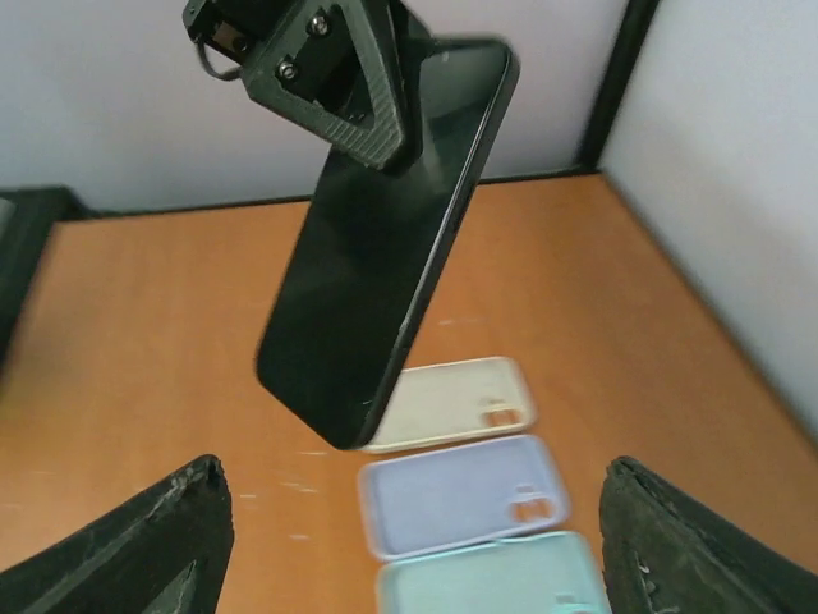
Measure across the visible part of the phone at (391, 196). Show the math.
True size ≈ 14.0 cm
Opposite edges: (302, 418), (455, 40)
Size in pixels = √((455 − 302)² + (418 − 40)²) = 408 px
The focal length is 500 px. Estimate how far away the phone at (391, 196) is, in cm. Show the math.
Distance = focal length × true size / size in pixels = 500 × 14.0 / 408 = 17.2 cm
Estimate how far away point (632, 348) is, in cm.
50.6
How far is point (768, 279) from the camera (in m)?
0.496
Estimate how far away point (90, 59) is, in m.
0.540
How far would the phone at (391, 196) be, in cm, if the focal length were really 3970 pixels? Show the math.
Distance = focal length × true size / size in pixels = 3970 × 14.0 / 408 = 136.2 cm
